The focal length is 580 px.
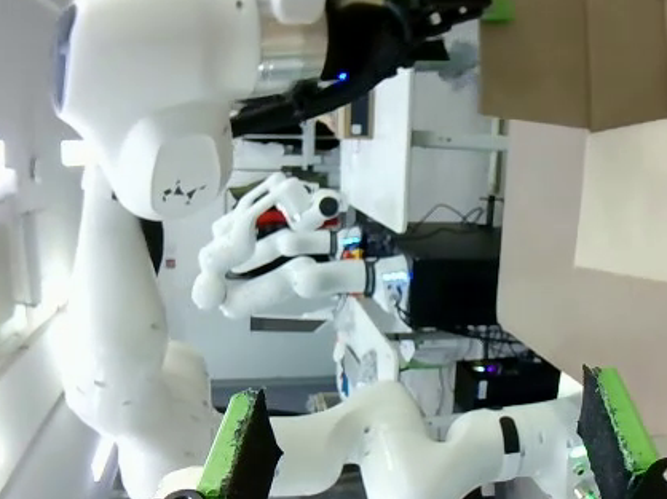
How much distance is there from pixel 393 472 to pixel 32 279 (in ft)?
9.701

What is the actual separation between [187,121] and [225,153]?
43 mm

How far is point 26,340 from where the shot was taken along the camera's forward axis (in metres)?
2.918

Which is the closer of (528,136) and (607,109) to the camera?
(607,109)

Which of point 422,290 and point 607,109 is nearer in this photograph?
point 607,109

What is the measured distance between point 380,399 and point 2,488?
251.2 cm

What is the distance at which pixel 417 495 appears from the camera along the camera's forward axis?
2.220 ft

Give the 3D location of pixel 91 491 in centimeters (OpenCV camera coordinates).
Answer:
(-182.8, 176.0, 380.1)

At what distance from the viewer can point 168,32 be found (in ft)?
1.084

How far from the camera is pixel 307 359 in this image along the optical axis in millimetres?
5785

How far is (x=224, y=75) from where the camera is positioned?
1.178 feet

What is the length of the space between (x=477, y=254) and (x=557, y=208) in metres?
1.384

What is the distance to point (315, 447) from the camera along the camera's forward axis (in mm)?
716

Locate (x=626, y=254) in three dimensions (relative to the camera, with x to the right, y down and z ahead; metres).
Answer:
(0.236, 0.003, 0.428)

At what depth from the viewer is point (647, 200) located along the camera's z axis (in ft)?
1.325

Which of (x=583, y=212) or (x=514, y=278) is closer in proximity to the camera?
(x=583, y=212)

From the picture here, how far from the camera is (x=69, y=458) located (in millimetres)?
3501

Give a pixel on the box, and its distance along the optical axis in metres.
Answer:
(592, 24), 0.471 metres
